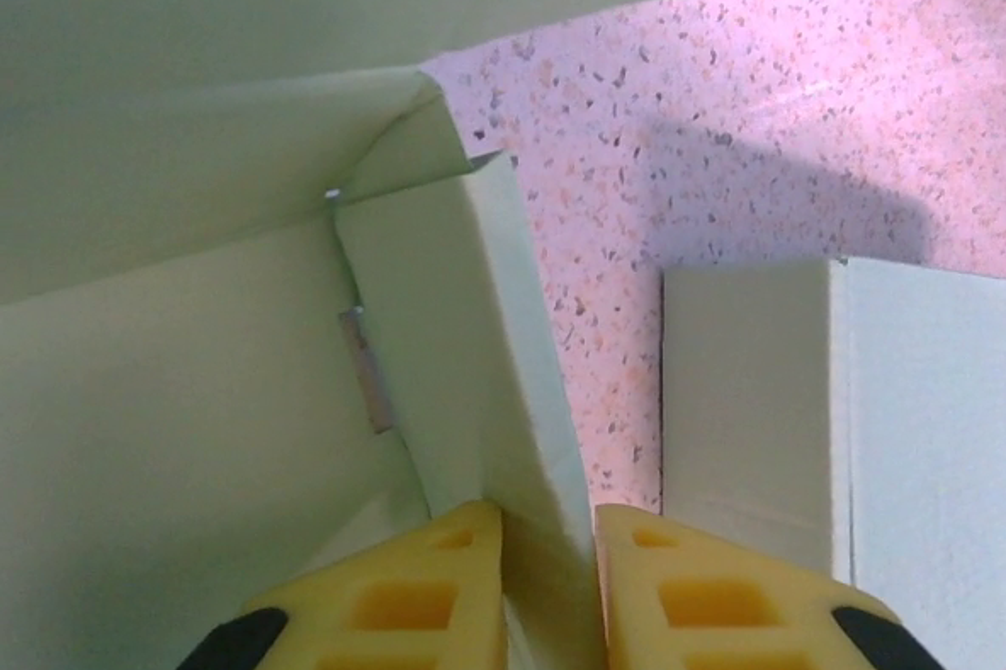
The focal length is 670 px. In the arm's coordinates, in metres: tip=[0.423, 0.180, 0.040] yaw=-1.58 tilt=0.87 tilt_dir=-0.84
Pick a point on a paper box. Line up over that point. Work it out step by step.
Paper box: pixel (862, 410)
Spot straight below the gripper: (460, 507)
Error right in the picture ≈ 0.065 m
Error up in the picture ≈ 0.015 m
Picture right, in the arm's axes = (cos(yaw), sin(yaw)) = (cos(-1.58), sin(-1.58)) = (-0.009, -1.000)
Picture up, in the arm's axes = (-sin(yaw), cos(yaw)) = (1.000, -0.009)
Move = error right × picture right + error up × picture up = 0.065 × (-0.009, -1.000) + 0.015 × (1.000, -0.009) = (0.014, -0.065) m
Goal = tip + move = (0.423, 0.180) + (0.014, -0.065) = (0.437, 0.115) m
Length of the move = √(0.014² + (-0.065)²) = 0.066 m
Lined up already (within 0.02 m)? 0.066 ≥ 0.02, so no
